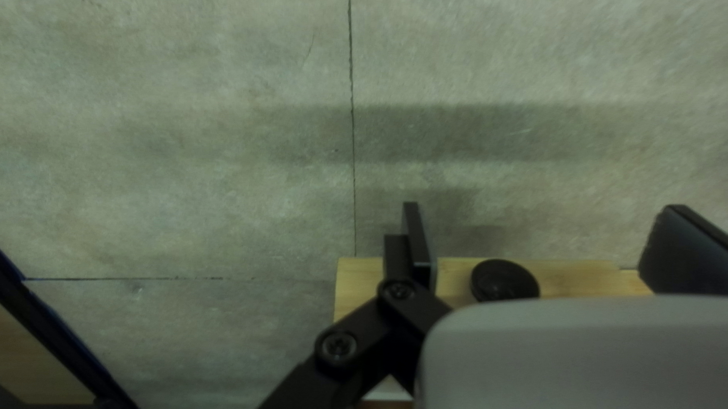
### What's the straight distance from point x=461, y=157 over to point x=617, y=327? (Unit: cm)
Around 21.9 centimetres

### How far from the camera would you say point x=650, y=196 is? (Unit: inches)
Around 12.1 inches

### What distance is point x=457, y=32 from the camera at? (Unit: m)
Around 0.229 metres

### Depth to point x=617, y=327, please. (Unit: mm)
Around 75 millimetres

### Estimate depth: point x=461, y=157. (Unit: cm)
Around 28.6 centimetres

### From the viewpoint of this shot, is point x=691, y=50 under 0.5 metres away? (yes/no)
Yes

